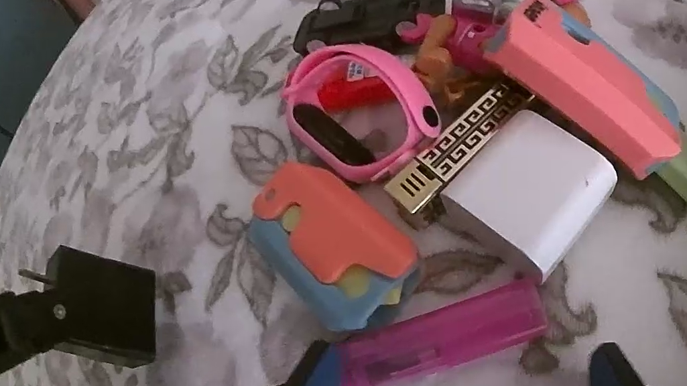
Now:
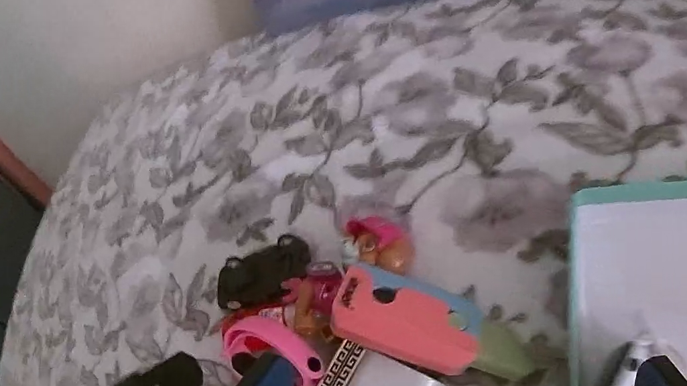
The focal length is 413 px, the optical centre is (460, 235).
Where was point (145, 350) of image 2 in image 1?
[168, 119]
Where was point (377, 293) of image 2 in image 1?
[566, 30]
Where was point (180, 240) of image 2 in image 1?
[252, 3]
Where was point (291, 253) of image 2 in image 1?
[418, 2]
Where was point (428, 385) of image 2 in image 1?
[601, 174]
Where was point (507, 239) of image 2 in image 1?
out of view
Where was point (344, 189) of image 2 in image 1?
out of view
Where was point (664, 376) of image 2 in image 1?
on the gripper
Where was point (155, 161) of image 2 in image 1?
out of view
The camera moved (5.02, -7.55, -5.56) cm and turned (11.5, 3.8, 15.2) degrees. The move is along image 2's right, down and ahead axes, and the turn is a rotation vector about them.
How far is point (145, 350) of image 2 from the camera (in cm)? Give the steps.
Match in image 1: (168, 119)
Lens distortion: too large to triangulate
Depth ≈ 25.9 cm
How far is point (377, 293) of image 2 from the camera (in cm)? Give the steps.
Match in image 1: (566, 30)
Lens distortion: too large to triangulate
Depth ≈ 19.0 cm
